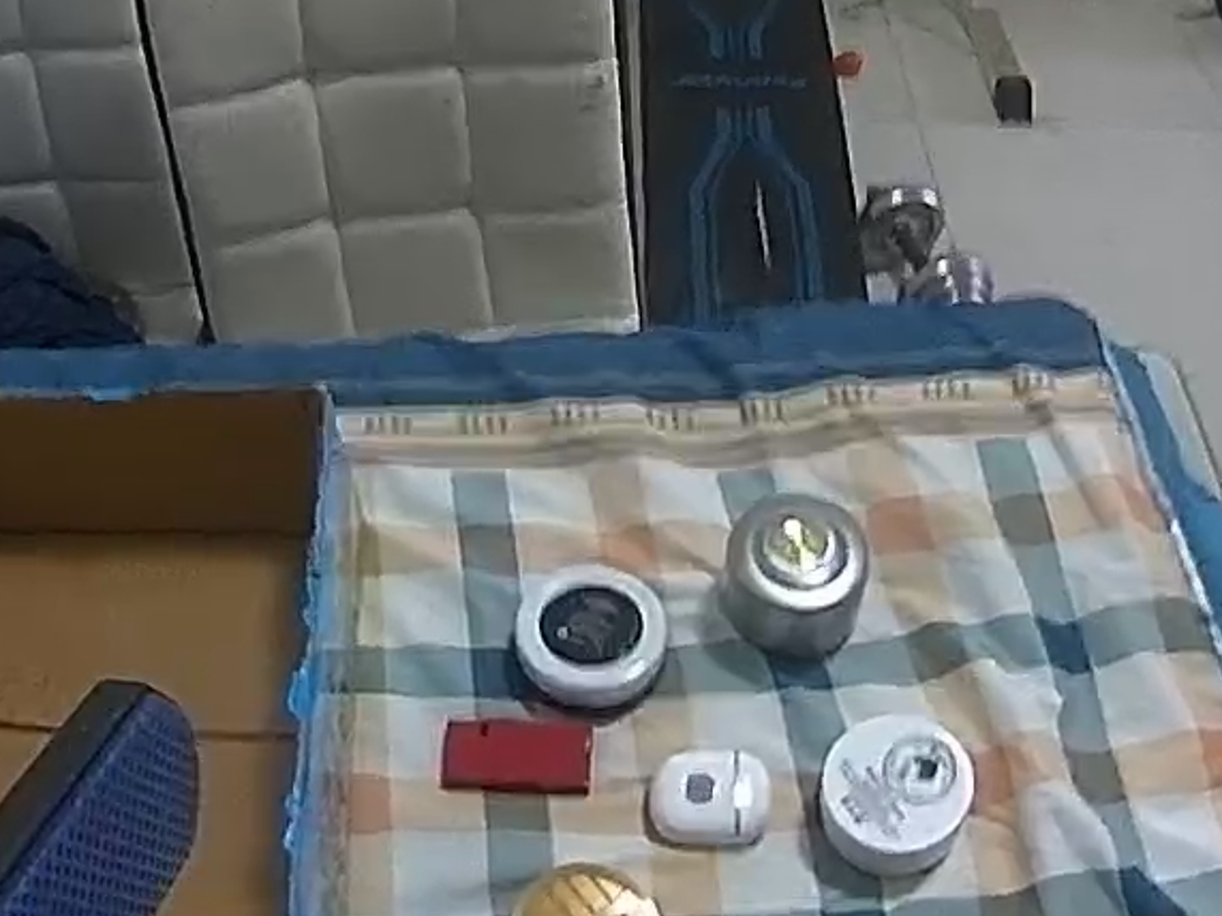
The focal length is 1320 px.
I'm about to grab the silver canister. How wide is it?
about 7.2 cm
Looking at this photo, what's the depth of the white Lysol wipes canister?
I can't answer that: there isn't a white Lysol wipes canister in the photo.
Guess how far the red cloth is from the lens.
This image doesn't seem to have a red cloth in it.
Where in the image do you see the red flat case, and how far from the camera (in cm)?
column 516, row 756, 59.4 cm
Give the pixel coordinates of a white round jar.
column 897, row 792
